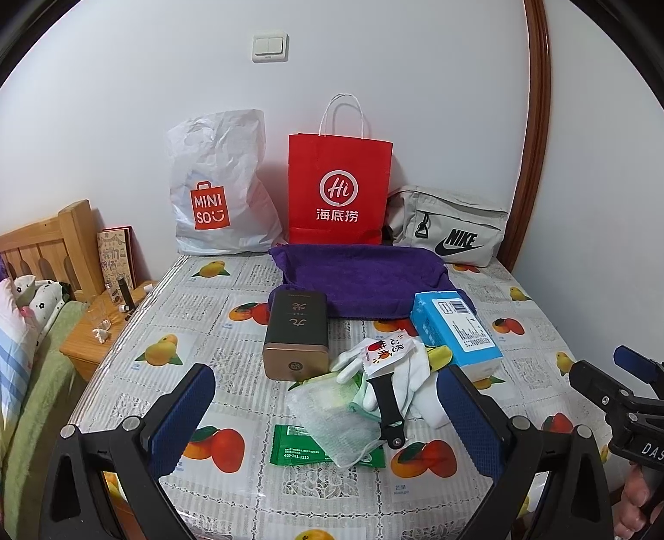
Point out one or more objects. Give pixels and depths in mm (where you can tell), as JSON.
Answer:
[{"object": "green wipes pack", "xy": [288, 451], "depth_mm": 234}, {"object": "mesh pouch", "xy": [335, 416]}, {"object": "yellow pouch", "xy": [439, 354], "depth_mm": 294}, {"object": "white gloves", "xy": [411, 375], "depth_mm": 274}]

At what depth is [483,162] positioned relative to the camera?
0.67 metres

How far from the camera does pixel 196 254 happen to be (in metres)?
0.58

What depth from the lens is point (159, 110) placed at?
1.748ft

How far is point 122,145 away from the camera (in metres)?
0.56

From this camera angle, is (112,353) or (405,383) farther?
(112,353)

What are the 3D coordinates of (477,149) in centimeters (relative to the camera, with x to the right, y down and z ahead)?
(43.2, -36.7, 64.6)

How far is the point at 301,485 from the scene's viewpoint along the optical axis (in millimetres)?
201

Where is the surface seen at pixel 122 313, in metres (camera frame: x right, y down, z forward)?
(-0.632, 0.117, 0.609)

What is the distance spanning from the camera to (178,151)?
17.63 inches

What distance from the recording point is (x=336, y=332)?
1.356 ft

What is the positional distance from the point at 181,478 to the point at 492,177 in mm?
983

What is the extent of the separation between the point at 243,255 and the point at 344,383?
41.5 centimetres

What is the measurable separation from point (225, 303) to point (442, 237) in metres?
0.51

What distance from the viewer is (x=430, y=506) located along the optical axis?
18.0 centimetres

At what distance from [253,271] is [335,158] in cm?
29.9

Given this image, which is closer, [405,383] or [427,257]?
[405,383]

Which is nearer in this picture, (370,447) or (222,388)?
(370,447)
